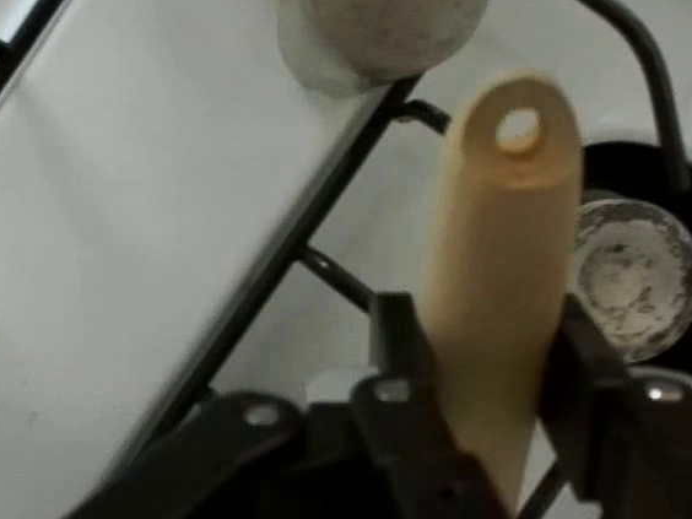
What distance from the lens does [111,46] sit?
0.936 ft

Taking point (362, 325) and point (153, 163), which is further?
point (362, 325)

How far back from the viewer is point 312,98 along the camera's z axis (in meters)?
0.295

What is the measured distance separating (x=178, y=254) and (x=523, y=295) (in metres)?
0.170

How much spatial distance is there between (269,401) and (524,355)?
0.051 metres

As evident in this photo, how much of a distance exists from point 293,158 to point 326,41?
0.091 metres

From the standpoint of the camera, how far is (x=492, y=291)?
144 mm

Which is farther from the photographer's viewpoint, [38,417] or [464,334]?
[38,417]

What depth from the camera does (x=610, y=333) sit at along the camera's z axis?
0.327 m

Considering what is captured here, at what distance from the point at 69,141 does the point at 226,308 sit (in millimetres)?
74

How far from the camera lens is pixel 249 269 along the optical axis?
0.297 metres

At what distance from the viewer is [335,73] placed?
0.783ft

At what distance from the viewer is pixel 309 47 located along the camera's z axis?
0.229 metres

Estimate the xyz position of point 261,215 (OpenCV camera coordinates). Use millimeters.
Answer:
(-28, -15, 296)

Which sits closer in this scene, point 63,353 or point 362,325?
point 63,353

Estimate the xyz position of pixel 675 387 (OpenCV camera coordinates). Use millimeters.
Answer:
(47, 18, 130)

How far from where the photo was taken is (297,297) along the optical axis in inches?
12.11
